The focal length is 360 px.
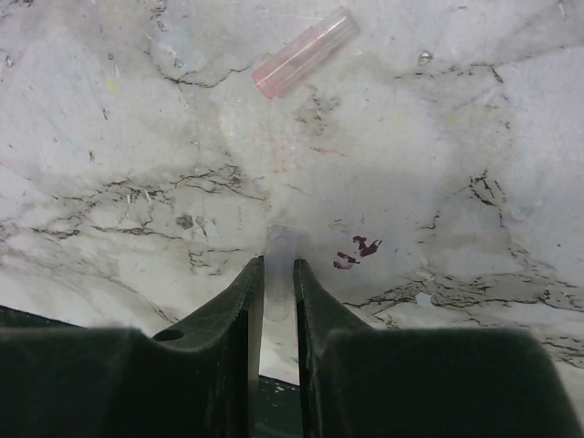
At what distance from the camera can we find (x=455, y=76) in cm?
10.4

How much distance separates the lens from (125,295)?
18.9 centimetres

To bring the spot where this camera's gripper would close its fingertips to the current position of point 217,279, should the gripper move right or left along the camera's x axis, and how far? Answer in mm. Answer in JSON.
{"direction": "left", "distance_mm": 30}

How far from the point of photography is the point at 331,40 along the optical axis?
10.8cm

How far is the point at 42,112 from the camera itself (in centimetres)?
14.7

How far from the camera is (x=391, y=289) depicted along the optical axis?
14.5 cm

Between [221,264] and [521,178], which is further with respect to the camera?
[221,264]

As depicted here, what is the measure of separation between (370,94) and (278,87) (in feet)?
0.10

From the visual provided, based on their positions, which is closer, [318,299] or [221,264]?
[318,299]

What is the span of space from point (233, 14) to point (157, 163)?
65 mm

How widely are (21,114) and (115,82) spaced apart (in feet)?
0.17

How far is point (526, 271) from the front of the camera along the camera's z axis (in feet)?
0.42

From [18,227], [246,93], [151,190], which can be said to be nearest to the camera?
[246,93]

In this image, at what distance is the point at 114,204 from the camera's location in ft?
0.53

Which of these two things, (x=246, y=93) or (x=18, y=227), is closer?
(x=246, y=93)

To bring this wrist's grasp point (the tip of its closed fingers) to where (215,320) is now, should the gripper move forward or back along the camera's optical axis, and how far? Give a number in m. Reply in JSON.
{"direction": "back", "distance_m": 0.065}

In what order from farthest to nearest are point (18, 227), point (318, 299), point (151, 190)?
point (18, 227)
point (151, 190)
point (318, 299)

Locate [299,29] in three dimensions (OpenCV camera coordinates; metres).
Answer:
(0.002, -0.059, 0.109)

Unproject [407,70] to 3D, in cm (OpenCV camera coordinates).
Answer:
(3.4, -4.5, 10.7)

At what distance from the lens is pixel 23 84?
0.468 feet

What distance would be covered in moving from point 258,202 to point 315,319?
0.224ft

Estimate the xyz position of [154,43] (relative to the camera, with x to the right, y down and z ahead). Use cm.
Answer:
(-4.8, -6.1, 12.2)

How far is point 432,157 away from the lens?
117 mm

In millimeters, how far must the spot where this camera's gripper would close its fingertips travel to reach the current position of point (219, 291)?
39

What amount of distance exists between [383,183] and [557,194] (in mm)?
54

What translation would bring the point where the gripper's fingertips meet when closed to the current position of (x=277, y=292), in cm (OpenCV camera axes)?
(-0.2, 1.1, 0.7)

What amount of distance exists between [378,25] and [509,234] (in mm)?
81
